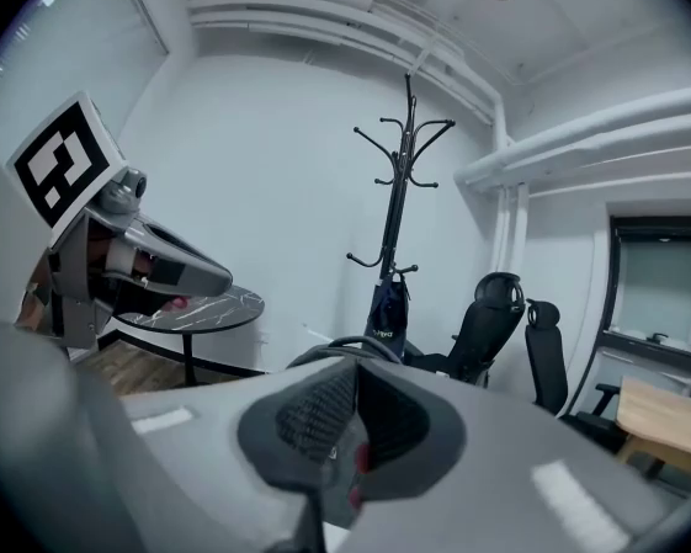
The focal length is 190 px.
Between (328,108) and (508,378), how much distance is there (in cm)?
266.0

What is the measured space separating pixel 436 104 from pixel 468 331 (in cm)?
213.9

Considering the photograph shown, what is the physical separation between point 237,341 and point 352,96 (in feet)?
7.060

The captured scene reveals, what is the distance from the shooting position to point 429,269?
4.970 ft

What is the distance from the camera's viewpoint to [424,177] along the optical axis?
1.395m

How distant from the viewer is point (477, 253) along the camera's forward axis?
164.3 cm

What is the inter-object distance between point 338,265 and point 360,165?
77.7 cm

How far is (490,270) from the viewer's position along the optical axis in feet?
4.374

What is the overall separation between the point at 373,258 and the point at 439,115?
1639mm

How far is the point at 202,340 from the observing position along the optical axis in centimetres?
120.2

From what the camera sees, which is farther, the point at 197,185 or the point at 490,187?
the point at 490,187

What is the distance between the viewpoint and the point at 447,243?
1.531 metres

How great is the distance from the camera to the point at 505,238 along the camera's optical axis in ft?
4.040

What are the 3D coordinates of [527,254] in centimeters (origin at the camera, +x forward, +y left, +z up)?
(116.0, -154.1, 16.9)

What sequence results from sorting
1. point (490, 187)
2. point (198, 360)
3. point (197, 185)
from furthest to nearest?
point (490, 187) > point (198, 360) > point (197, 185)

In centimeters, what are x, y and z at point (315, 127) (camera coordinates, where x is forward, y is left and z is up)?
(114.4, 23.7, 110.4)

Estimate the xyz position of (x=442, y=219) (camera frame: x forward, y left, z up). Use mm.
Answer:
(1489, -870, 505)

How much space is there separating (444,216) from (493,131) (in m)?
1.195

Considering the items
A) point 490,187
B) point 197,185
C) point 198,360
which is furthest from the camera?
point 490,187

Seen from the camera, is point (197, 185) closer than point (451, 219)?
Yes

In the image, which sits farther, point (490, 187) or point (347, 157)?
point (490, 187)

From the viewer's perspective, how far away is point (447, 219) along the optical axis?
59.16 inches

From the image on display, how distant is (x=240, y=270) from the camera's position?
3.911ft
